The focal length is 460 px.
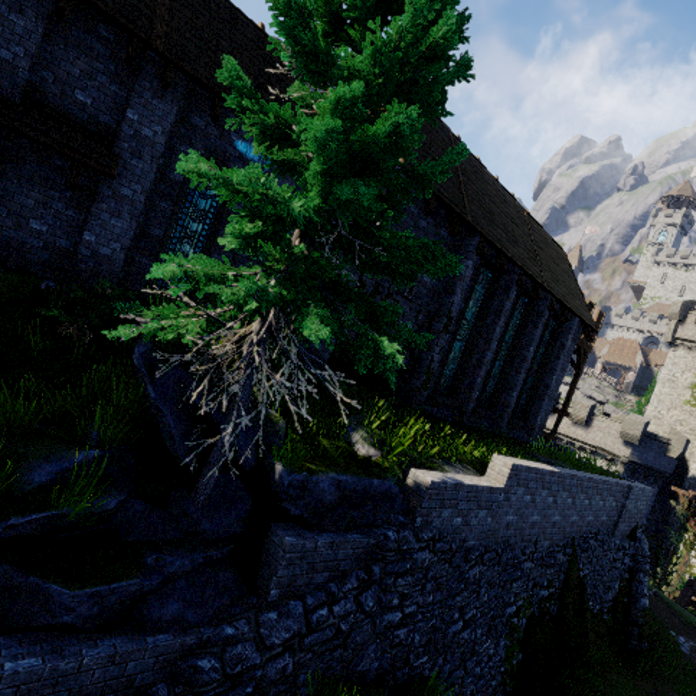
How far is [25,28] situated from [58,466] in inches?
352

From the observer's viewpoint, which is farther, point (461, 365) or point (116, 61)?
point (461, 365)

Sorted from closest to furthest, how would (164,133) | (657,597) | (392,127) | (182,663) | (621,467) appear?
(392,127) → (182,663) → (164,133) → (657,597) → (621,467)

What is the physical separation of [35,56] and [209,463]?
9182 millimetres

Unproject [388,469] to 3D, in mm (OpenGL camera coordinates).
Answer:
(780, -2414, -9263)

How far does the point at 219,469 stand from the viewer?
6.61 m

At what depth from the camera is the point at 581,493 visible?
14529mm

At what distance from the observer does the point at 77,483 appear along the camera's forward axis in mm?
5039

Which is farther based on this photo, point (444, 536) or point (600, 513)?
point (600, 513)

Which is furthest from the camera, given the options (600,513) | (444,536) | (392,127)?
(600,513)

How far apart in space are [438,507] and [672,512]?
42.3 m

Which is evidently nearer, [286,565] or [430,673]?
[286,565]

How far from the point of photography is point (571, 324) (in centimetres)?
2123

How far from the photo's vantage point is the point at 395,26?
536 centimetres

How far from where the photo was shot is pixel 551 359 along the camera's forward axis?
68.4ft

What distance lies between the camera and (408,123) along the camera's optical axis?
16.1 ft

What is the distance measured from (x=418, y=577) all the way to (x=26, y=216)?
11034mm

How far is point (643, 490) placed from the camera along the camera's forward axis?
62.6ft

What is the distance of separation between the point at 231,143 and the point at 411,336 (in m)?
8.51

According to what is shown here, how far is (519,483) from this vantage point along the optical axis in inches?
447

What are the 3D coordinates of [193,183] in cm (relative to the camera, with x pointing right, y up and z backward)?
(-176, 187, -514)

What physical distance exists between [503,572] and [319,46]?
1190cm

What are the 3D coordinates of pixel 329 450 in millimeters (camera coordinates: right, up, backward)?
(-369, -1906, -8575)
